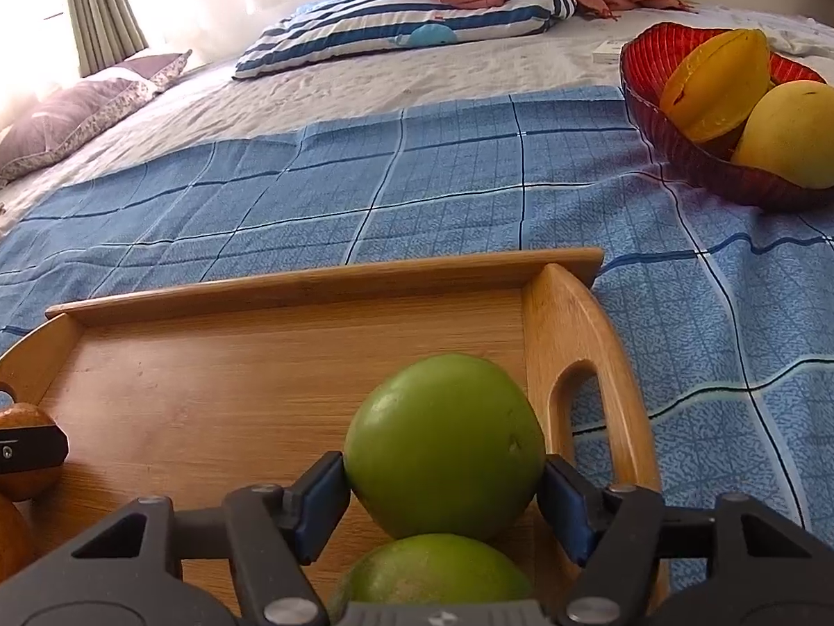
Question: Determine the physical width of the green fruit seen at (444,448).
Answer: Looks like 4.8 cm.

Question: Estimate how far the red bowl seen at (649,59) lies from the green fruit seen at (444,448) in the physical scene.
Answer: roughly 39.5 cm

